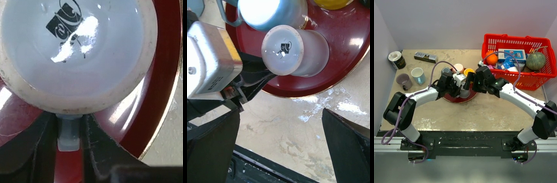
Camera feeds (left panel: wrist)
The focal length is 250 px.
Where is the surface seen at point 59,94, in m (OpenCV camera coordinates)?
(-0.012, 0.001, 0.094)

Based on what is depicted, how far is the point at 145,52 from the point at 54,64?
0.04 m

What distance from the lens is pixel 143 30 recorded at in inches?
3.69

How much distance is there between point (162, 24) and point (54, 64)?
4.78 inches

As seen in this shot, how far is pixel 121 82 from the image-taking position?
0.10 metres

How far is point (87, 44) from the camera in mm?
98

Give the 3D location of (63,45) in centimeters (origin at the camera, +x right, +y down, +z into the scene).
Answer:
(-1.1, -1.8, 9.8)

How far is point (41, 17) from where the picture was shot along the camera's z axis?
3.78 inches

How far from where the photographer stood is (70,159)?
19.7 centimetres

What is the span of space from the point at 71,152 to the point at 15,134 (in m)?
0.04

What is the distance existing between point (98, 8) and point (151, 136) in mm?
112

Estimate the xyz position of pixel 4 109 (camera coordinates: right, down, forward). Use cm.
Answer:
(-6.6, 1.3, 18.9)

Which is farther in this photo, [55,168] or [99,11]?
[55,168]

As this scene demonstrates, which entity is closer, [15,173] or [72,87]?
[15,173]

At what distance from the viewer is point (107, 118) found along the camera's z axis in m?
0.20

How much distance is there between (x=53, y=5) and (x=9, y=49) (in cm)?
2.4

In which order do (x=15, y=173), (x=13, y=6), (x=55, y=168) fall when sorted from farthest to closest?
(x=55, y=168) > (x=13, y=6) > (x=15, y=173)

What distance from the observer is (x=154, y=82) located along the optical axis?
0.635ft

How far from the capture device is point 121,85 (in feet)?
0.31

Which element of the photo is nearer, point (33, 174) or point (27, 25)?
point (33, 174)

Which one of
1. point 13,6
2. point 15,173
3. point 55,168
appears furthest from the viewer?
point 55,168

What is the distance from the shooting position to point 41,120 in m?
0.12

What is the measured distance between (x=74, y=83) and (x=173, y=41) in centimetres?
11.2
